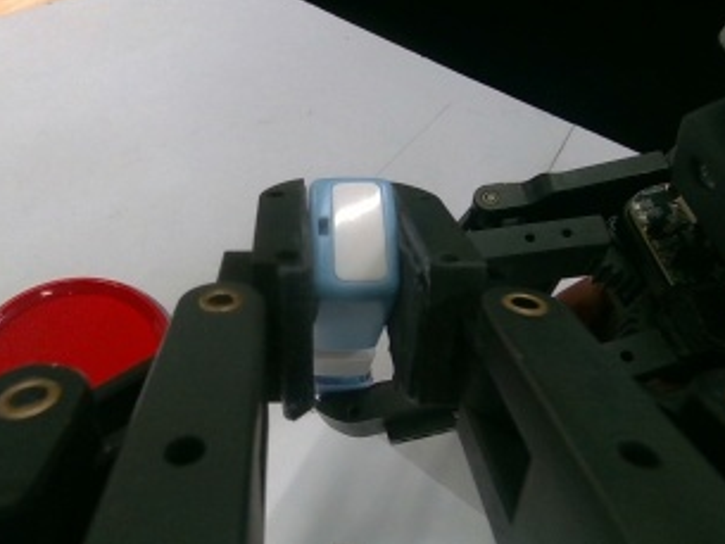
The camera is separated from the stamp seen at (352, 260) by 9.8 cm.
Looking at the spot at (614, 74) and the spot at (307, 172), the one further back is the spot at (614, 74).
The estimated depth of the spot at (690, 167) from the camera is 12.4 cm.
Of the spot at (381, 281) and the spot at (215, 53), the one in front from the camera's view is the spot at (381, 281).
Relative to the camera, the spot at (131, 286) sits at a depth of 22.8 cm.
